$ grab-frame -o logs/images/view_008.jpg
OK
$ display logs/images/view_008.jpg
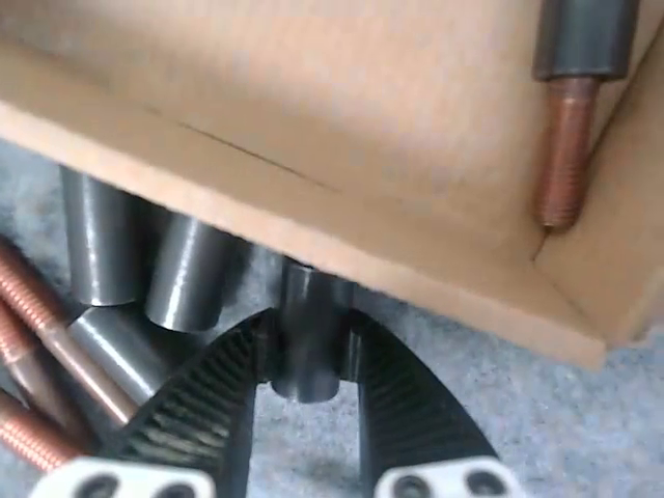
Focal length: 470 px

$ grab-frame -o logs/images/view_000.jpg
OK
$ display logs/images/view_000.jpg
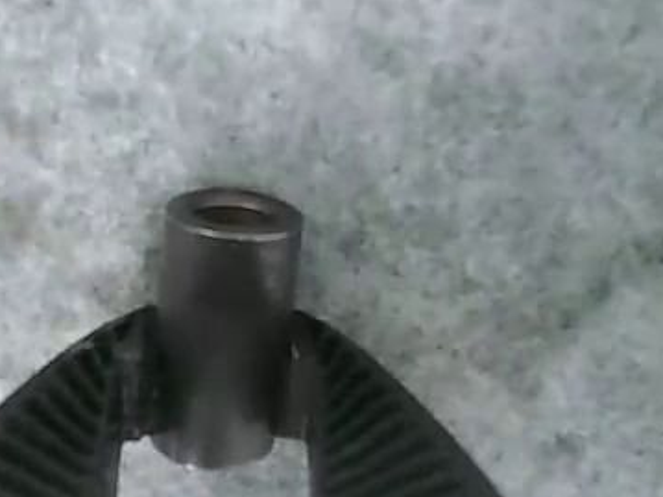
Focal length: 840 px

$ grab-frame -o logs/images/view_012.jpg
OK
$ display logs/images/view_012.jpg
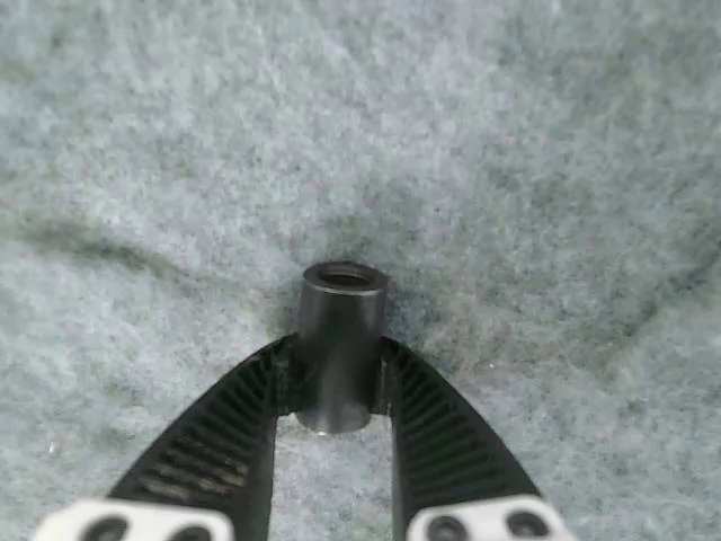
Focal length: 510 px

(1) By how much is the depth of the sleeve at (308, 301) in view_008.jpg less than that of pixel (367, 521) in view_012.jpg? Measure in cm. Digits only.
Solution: 3.3
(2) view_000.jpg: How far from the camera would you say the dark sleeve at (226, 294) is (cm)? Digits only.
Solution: 10.8
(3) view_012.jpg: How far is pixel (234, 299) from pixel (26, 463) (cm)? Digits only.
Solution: 8.2
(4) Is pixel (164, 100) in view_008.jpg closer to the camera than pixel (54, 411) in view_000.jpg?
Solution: No.
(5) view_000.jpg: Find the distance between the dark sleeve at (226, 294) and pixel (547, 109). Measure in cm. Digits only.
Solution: 5.2
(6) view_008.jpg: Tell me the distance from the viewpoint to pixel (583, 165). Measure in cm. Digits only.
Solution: 10.9
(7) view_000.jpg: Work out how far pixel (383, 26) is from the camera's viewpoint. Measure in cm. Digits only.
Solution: 11.3
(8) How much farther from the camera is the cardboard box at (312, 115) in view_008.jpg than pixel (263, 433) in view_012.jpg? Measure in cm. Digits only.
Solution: 2.4
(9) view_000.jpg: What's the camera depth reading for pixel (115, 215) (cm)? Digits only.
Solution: 12.1
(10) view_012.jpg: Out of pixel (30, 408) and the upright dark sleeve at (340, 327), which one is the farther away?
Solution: pixel (30, 408)
